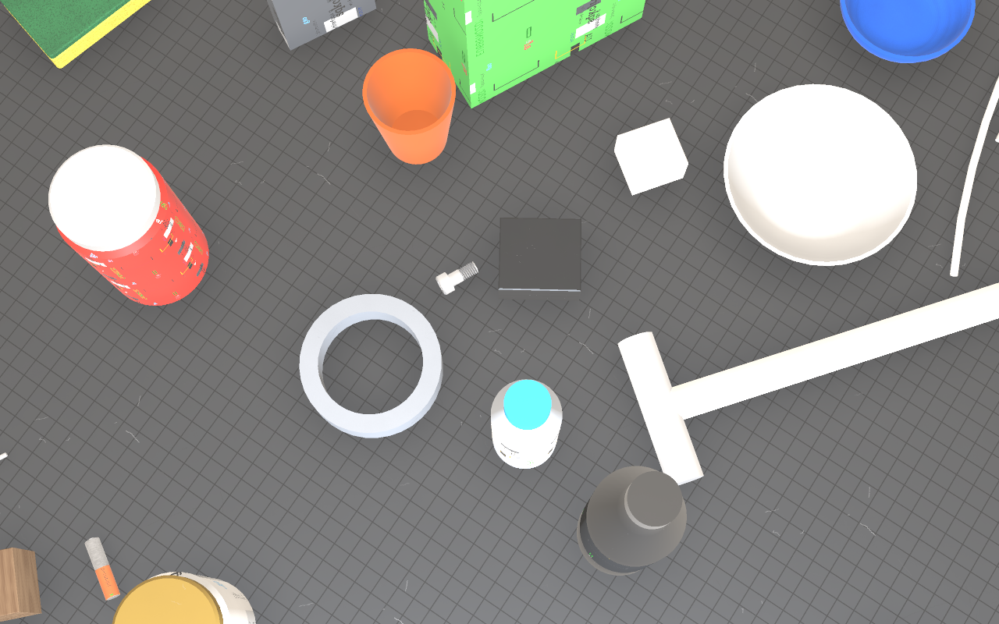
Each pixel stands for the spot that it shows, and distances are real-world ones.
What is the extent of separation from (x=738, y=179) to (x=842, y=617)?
0.326m

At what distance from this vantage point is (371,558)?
91.6 centimetres

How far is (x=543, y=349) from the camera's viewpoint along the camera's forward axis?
953 millimetres

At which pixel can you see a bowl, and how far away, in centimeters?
[820,175], 98.1 centimeters

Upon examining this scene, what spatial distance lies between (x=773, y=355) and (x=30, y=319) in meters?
0.551

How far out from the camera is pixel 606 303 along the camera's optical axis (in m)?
0.961

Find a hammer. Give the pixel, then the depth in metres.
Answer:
(779, 370), 0.922 metres

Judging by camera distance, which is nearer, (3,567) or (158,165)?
(3,567)

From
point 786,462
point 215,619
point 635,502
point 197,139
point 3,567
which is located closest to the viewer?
point 635,502

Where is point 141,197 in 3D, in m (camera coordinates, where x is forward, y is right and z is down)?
(0.828, -0.231, -0.074)

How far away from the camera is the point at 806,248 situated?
95.8 centimetres

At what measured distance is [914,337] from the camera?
3.053 feet

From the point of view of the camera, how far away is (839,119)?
97.9cm

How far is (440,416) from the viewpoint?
0.941 metres

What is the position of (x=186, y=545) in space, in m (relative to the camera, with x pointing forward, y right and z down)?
(0.919, -0.224, 0.167)

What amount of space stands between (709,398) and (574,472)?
0.364ft

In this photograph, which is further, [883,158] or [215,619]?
[883,158]

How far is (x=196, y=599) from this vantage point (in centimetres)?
80.1

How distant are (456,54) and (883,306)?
14.49 inches
